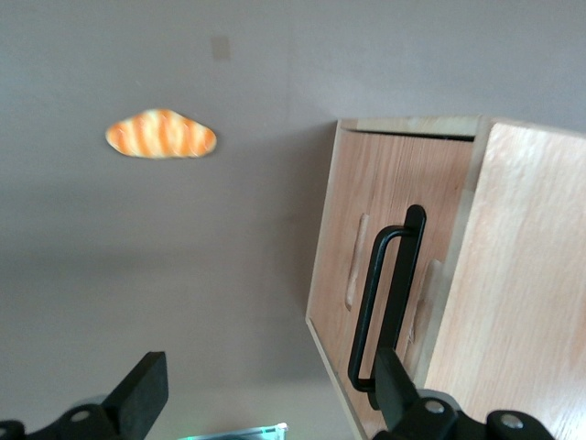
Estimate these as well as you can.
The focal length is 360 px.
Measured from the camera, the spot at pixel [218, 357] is 599 mm away.
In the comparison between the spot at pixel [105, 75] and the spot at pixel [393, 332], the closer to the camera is the spot at pixel [393, 332].
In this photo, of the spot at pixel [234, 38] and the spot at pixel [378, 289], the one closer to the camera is the spot at pixel [378, 289].
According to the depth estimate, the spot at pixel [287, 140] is 529 mm from the camera.
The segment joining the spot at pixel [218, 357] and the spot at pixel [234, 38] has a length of 494 mm.
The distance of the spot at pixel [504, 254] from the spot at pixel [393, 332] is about 123 mm.
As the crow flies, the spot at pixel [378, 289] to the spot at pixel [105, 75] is 432 mm.
